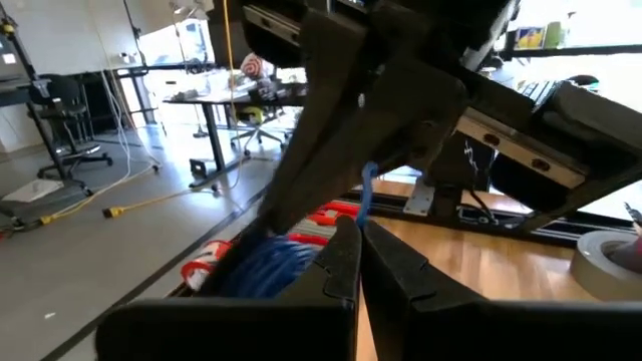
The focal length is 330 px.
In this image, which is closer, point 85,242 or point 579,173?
point 579,173

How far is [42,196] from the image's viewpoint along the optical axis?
9.406ft

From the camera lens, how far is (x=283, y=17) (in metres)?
0.17

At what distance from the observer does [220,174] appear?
324.4cm

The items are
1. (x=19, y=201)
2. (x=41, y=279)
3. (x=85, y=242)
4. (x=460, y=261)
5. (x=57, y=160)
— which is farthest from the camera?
(x=57, y=160)

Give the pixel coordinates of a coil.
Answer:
(263,266)

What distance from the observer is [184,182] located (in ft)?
10.41

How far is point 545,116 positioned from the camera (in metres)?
0.13

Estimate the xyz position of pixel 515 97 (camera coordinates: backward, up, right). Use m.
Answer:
(-0.134, 0.036, 0.080)

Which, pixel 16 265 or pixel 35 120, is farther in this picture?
pixel 35 120

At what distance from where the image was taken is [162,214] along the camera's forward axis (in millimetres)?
2590

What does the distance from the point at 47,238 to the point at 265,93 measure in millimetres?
1912

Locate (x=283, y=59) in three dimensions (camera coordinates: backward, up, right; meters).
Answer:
(-0.194, 0.074, -0.024)

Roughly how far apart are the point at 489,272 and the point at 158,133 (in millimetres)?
5010

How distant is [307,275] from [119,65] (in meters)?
4.83

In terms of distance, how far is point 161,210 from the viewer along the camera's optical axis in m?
2.67

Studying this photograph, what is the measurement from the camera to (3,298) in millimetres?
1783

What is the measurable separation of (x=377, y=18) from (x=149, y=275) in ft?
7.02

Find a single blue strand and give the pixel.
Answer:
[366, 189]
